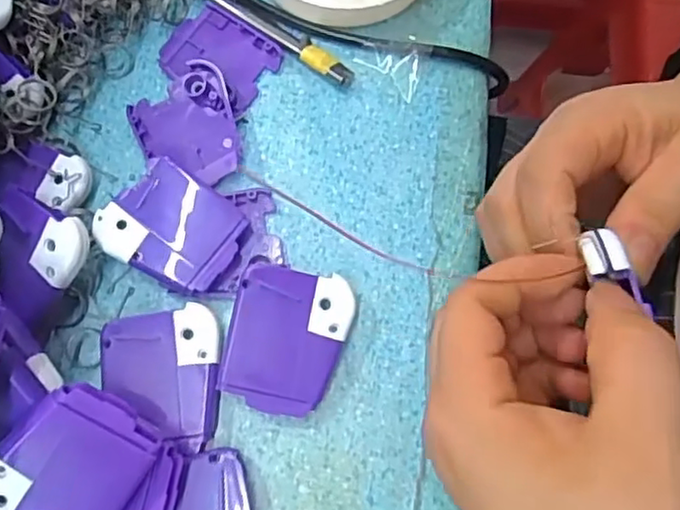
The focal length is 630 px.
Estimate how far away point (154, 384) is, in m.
0.276
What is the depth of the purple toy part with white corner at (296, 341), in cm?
28.3
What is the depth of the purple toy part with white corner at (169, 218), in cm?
30.0
